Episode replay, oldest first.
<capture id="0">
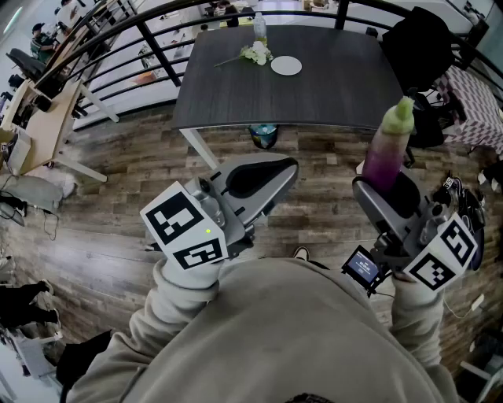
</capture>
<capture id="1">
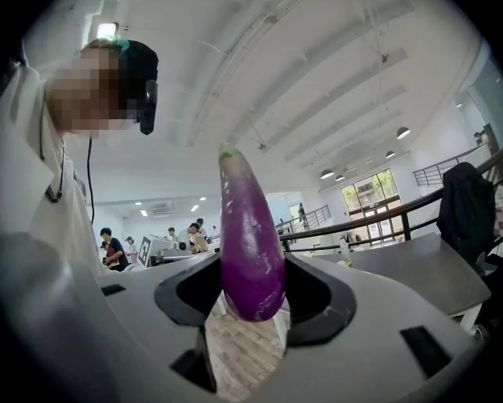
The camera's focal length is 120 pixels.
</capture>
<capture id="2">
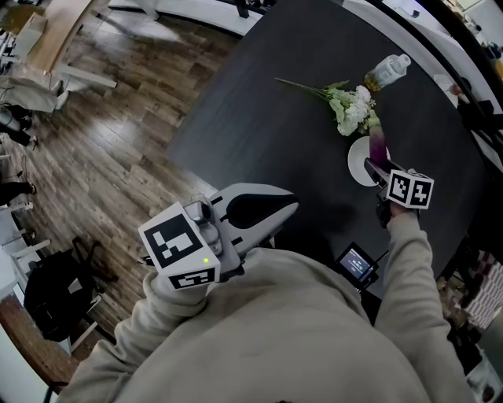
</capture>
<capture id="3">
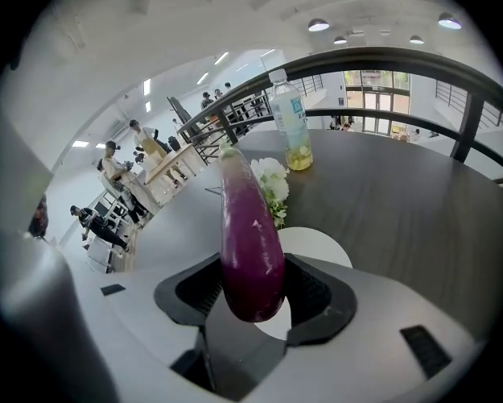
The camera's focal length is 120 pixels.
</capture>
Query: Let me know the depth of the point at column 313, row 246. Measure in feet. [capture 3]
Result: 0.5
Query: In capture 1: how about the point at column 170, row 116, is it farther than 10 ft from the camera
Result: No
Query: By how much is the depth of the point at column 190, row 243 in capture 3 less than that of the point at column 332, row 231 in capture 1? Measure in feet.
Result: 2.6
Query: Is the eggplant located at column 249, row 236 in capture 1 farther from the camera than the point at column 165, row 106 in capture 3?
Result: No
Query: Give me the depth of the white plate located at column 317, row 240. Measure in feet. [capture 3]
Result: 0.5
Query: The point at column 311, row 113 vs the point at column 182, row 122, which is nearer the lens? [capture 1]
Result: point at column 182, row 122
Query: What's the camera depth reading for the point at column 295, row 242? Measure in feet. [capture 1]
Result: 13.6
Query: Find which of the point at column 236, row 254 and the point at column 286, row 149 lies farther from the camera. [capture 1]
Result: point at column 286, row 149
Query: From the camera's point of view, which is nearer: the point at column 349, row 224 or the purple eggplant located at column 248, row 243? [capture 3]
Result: purple eggplant located at column 248, row 243
